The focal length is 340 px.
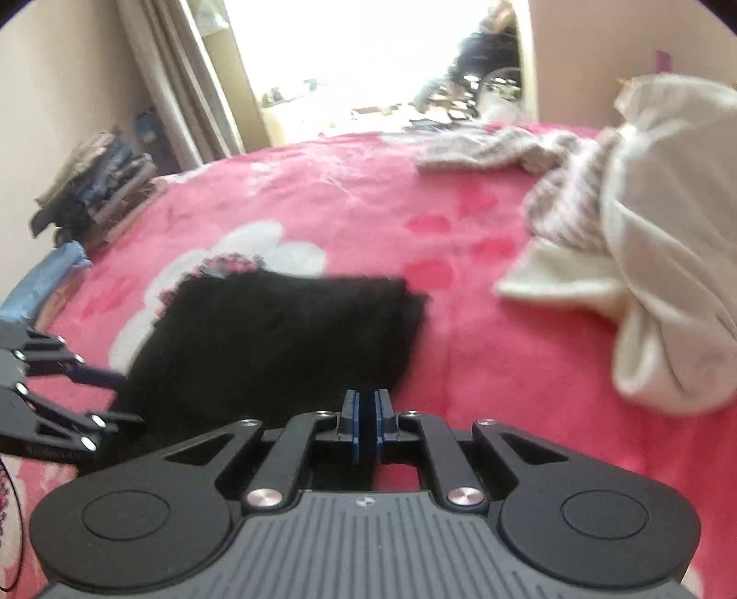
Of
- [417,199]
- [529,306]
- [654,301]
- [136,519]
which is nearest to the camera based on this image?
[136,519]

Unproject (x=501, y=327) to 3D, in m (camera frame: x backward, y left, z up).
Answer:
(-0.223, -0.093, -0.008)

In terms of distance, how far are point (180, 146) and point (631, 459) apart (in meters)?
1.818

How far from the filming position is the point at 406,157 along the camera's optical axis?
0.478 m

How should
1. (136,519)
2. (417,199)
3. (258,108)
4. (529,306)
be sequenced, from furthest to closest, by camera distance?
(258,108) → (417,199) → (529,306) → (136,519)

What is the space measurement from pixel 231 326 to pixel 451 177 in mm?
326

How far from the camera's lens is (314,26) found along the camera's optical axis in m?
1.633

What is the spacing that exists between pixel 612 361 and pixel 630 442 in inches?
2.26

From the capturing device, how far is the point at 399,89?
6.401 feet

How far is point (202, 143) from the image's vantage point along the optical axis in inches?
56.21

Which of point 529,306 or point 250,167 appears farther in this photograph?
point 250,167

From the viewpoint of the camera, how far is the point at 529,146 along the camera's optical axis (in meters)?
0.365

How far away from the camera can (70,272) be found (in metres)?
0.426

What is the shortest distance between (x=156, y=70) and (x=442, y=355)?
181.3cm

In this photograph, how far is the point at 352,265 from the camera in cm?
31.7

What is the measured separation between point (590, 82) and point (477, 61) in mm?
718

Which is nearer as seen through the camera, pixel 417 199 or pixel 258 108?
pixel 417 199

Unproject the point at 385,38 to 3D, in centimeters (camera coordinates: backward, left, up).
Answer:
(-171.3, -13.0, 181.4)

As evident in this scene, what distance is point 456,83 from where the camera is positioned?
1601 mm

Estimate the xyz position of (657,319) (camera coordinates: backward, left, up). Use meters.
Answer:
(-0.151, -0.174, -0.002)

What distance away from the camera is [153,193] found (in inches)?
25.35

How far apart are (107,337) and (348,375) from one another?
308mm
